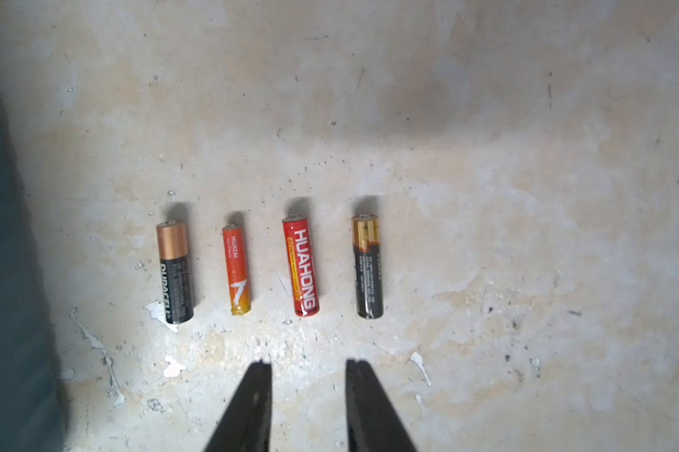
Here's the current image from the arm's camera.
**Question:** Project the fingertip-to-orange battery near (232,232) vector onto the approach axis: how long is it? Round it.
**Answer:** 9 cm

**Question:** The black-and-copper battery near (364,223) on the left side of the tool? Return a boolean.
**Answer:** False

**Question:** What's the along-axis gap between the gripper tips and the black-and-copper battery near (364,223)? Round it.
**Answer:** 9 cm

